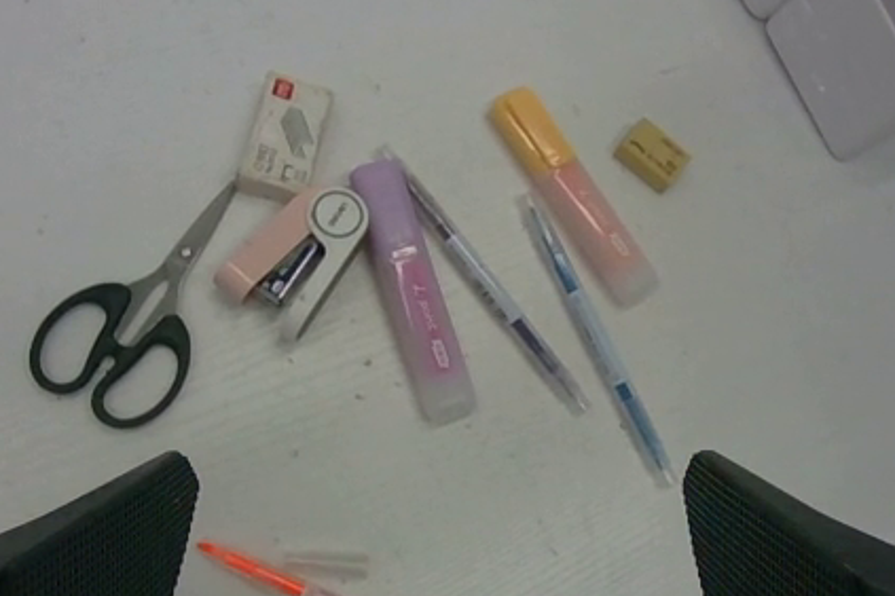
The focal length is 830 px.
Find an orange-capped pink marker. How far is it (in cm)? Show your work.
Location: (574, 197)
Opposite edges: (503, 95), (640, 299)
Apparent size = sqrt((640 - 503)**2 + (299 - 95)**2) = 246 px
True size ~ 11.6 cm
Distance from the camera = focal length * true size / apparent size = 830 * 11.6 / 246 = 39.1 cm
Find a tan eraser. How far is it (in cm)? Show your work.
Location: (650, 153)
Opposite edges: (624, 133), (678, 177)
Apparent size = sqrt((678 - 624)**2 + (177 - 133)**2) = 70 px
True size ~ 3.5 cm
Distance from the camera = focal length * true size / apparent size = 830 * 3.5 / 70 = 41.5 cm
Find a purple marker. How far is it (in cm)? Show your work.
Location: (413, 292)
Opposite edges: (370, 161), (452, 419)
Apparent size = sqrt((452 - 370)**2 + (419 - 161)**2) = 271 px
True size ~ 11.9 cm
Distance from the camera = focal length * true size / apparent size = 830 * 11.9 / 271 = 36.4 cm
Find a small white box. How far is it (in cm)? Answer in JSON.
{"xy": [286, 132], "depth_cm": 35.6}
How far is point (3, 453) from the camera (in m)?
0.32
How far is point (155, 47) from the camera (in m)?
0.36
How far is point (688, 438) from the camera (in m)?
0.40
